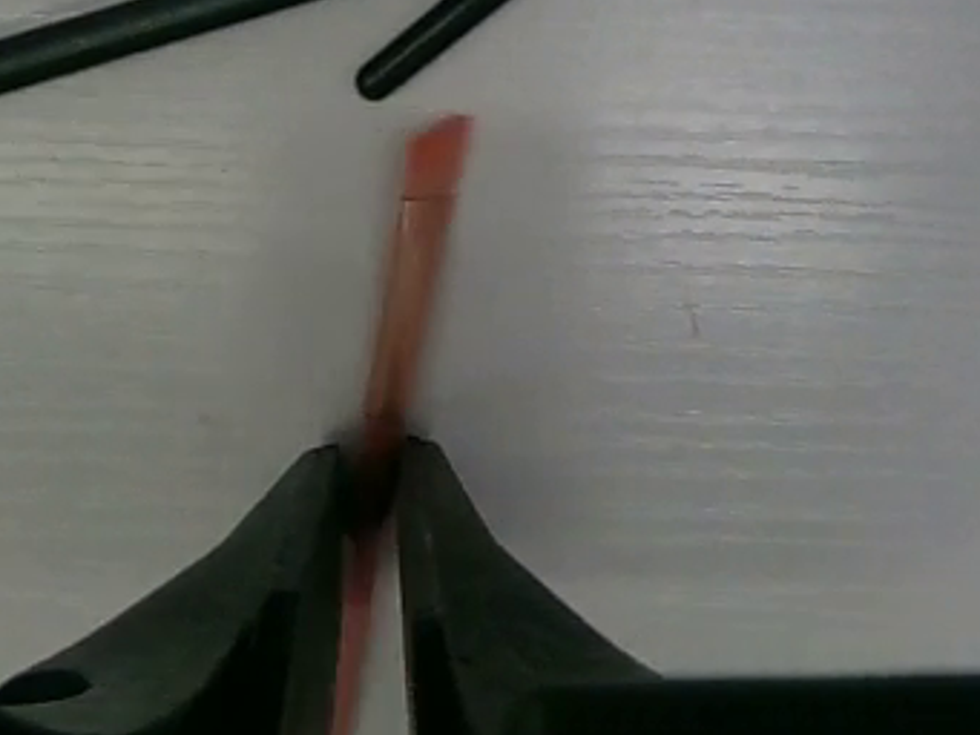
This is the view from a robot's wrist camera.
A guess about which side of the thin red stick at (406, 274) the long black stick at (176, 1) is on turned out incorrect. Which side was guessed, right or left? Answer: right
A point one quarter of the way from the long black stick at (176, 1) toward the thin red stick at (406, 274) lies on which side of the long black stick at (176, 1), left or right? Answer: right
